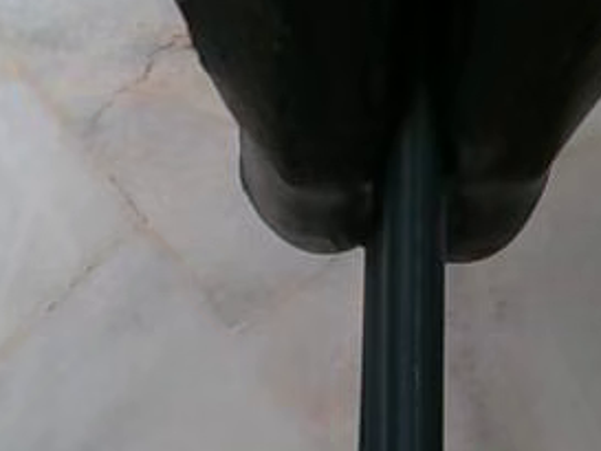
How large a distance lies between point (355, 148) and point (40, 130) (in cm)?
60.8

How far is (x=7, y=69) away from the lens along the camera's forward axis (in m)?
0.65

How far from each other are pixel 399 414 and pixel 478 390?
0.58 m

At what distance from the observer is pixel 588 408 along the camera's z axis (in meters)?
0.62

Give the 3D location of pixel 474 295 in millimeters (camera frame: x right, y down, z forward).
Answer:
(126, 51, 623)

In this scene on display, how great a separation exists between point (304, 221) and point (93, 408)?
59.7cm

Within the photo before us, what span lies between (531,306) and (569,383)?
0.06m

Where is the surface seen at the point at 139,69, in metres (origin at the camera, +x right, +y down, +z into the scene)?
(-0.113, -0.110, 0.644)

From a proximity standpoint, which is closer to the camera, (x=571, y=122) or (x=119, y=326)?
(x=571, y=122)

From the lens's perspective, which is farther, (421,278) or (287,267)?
(287,267)

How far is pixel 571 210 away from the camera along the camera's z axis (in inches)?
24.29

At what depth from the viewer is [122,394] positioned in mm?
649

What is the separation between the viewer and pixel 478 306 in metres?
0.62

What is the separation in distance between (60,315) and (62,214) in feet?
0.24

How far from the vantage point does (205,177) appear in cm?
64.1

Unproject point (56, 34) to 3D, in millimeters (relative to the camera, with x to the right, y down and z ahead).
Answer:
(-171, -134, 647)

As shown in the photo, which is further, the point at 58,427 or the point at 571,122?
the point at 58,427

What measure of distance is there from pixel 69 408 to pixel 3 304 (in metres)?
0.09

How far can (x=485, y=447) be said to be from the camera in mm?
622

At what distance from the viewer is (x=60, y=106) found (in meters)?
0.65

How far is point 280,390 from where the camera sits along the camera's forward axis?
0.64 m
